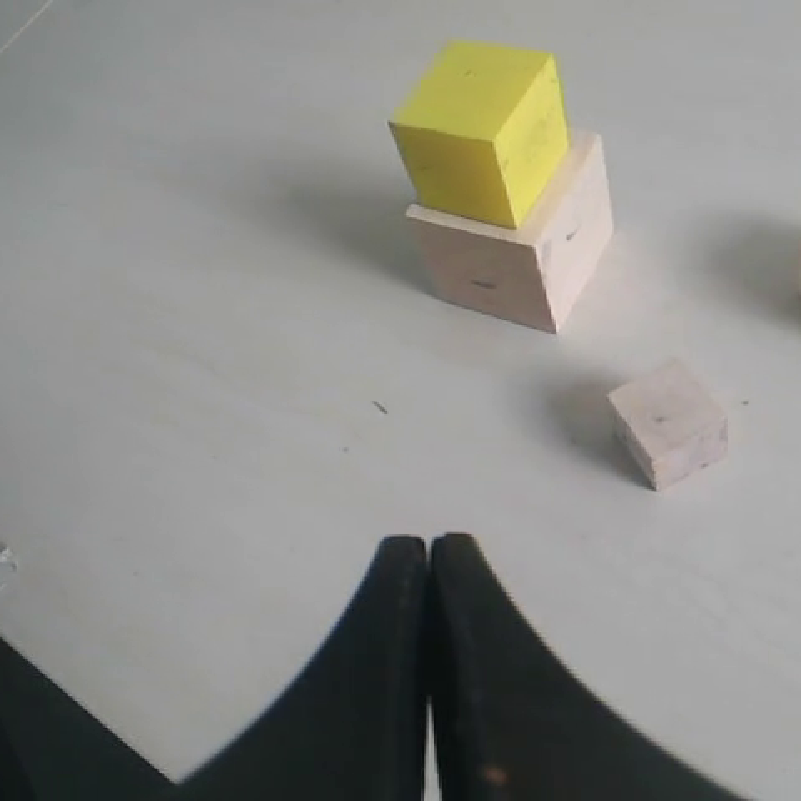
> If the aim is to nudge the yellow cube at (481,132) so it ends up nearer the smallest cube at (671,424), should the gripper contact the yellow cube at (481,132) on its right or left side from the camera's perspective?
left
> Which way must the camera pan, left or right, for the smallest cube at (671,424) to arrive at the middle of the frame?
right
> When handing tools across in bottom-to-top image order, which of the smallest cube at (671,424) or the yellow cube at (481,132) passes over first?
the smallest cube
